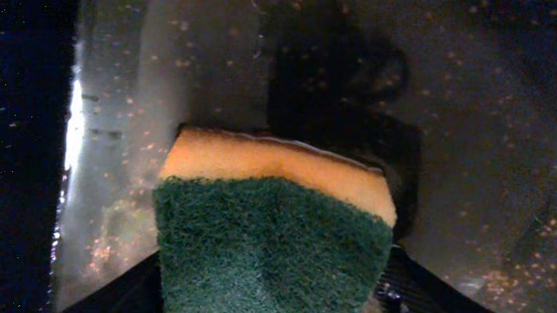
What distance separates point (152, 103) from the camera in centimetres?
7.7 centimetres
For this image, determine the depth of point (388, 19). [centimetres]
6.6 centimetres
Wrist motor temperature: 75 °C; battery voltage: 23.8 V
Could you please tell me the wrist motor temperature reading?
75 °C
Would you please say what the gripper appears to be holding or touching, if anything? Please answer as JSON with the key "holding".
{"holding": "sponge"}
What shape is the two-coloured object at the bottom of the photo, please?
Roughly a rectangular block
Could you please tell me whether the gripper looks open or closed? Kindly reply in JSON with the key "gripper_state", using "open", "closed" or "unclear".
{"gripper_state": "unclear"}
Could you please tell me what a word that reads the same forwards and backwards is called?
A palindrome
